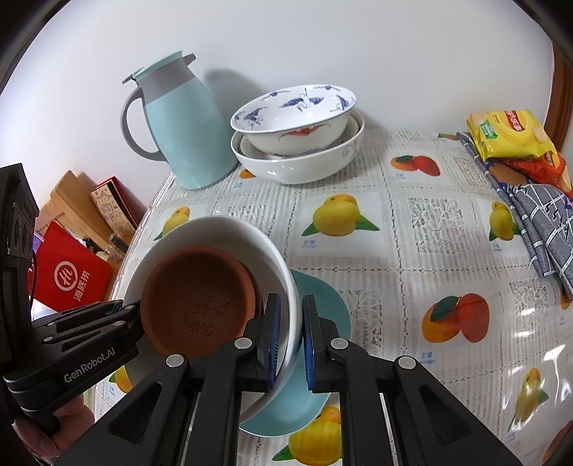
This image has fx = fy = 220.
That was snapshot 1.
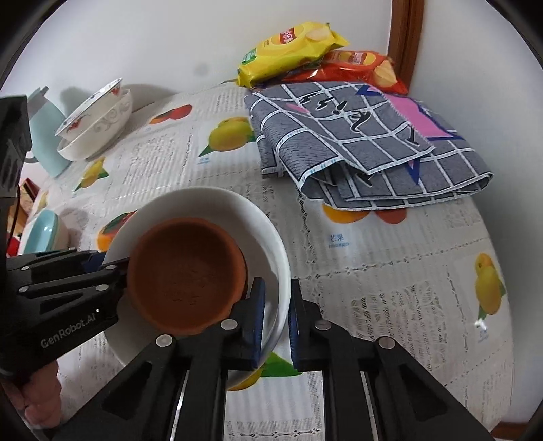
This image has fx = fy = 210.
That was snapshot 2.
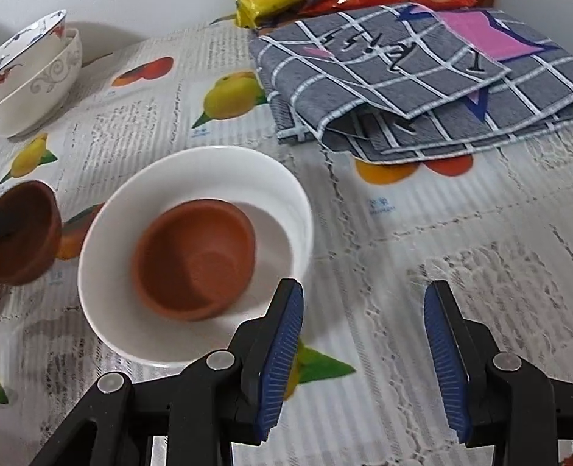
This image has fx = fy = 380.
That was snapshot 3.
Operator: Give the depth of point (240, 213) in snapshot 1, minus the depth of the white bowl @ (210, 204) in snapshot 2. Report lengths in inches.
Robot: 6.7 inches
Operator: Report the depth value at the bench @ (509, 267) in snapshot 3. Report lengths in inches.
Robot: approx. 7.2 inches
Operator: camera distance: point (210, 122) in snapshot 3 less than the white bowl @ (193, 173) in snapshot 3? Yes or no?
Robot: no
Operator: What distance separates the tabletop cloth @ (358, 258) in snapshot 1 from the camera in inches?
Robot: approx. 8.8 inches
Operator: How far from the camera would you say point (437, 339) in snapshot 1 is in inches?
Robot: approx. 6.3 inches
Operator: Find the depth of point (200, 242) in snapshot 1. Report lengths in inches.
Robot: approx. 5.5 inches
